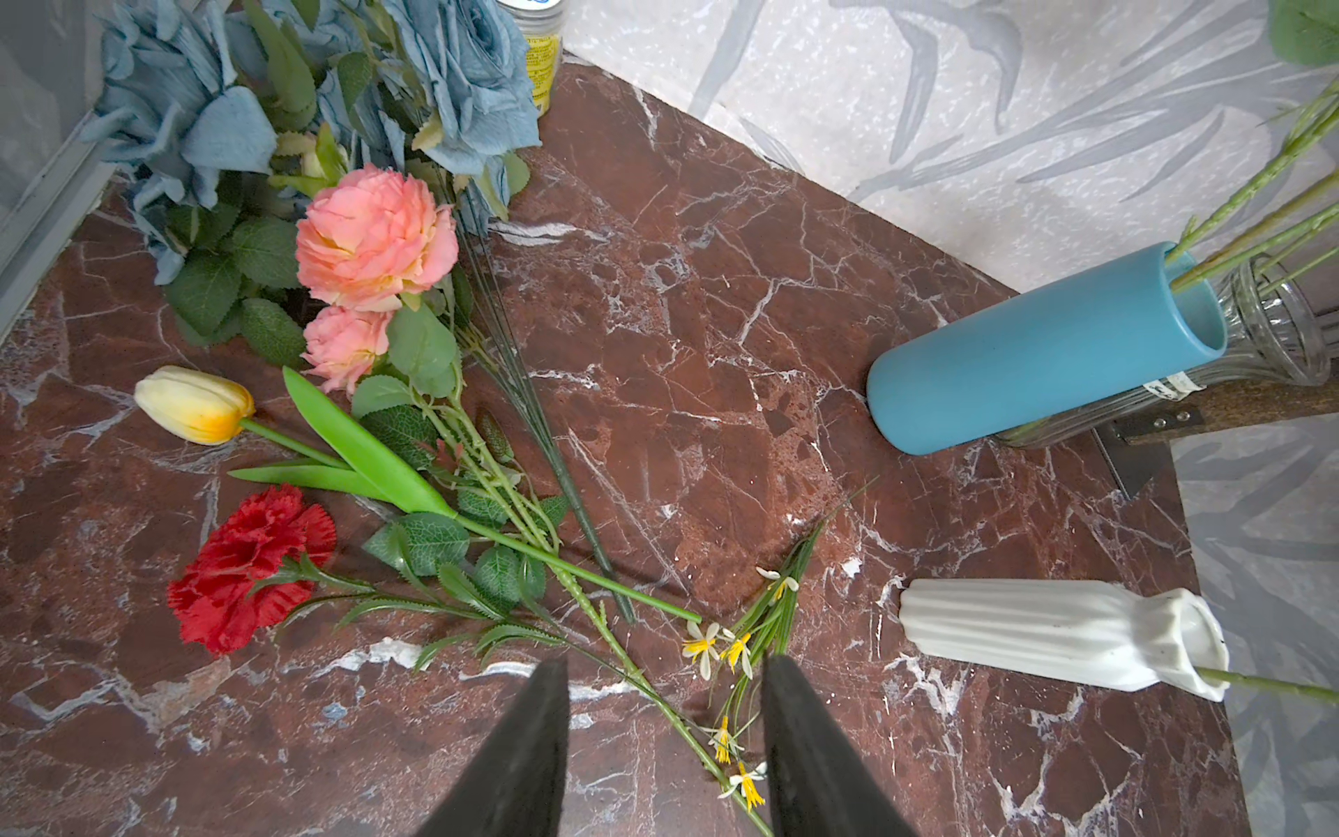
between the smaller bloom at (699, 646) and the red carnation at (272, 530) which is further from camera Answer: smaller bloom
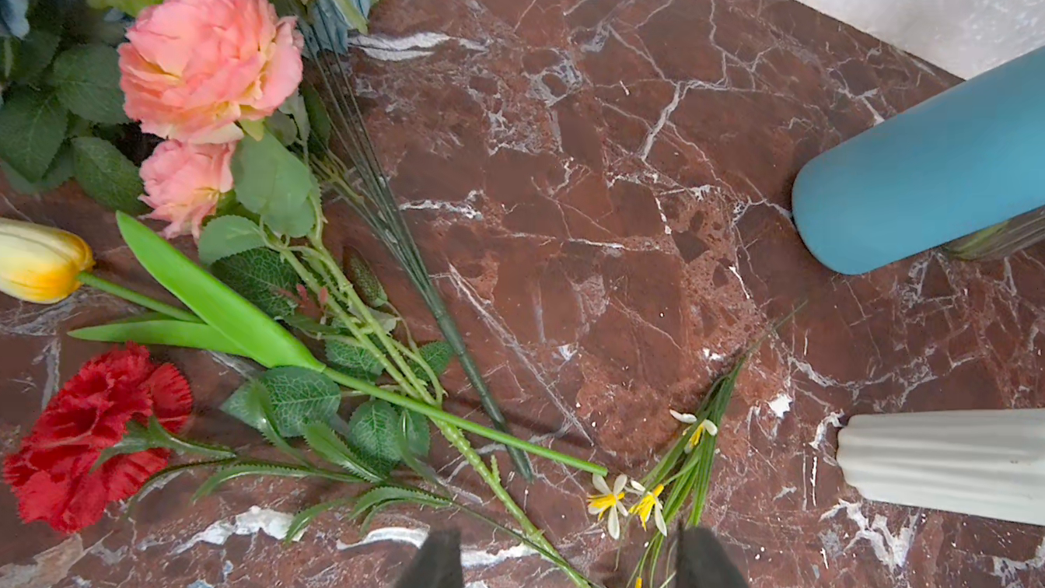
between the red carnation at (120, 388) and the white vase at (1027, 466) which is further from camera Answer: white vase
